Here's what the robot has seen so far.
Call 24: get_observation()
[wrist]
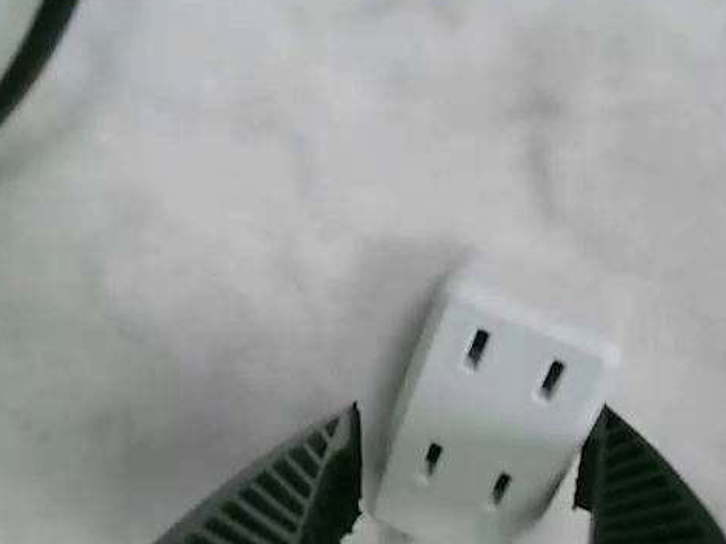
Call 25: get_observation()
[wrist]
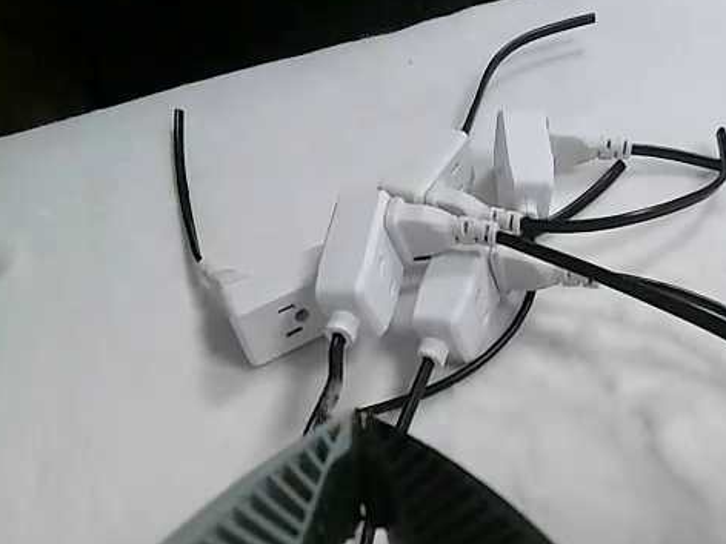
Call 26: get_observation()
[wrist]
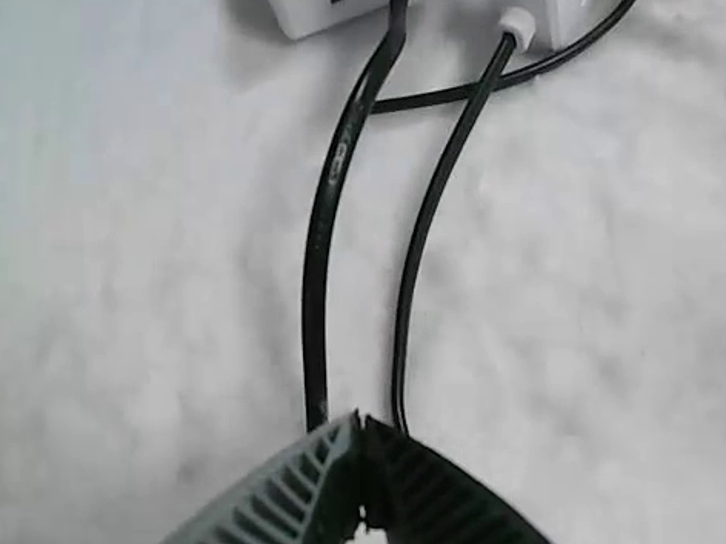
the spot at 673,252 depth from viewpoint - 0.153 meters
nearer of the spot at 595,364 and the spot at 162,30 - The spot at 595,364
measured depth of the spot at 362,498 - 0.120 meters
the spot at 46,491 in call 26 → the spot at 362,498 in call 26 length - 0.077 meters
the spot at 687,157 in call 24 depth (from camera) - 0.102 meters
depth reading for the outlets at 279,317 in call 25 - 0.234 meters
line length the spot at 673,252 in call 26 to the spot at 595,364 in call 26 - 0.031 meters
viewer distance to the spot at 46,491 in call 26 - 0.153 meters
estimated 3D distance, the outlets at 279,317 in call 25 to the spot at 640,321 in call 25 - 0.118 meters
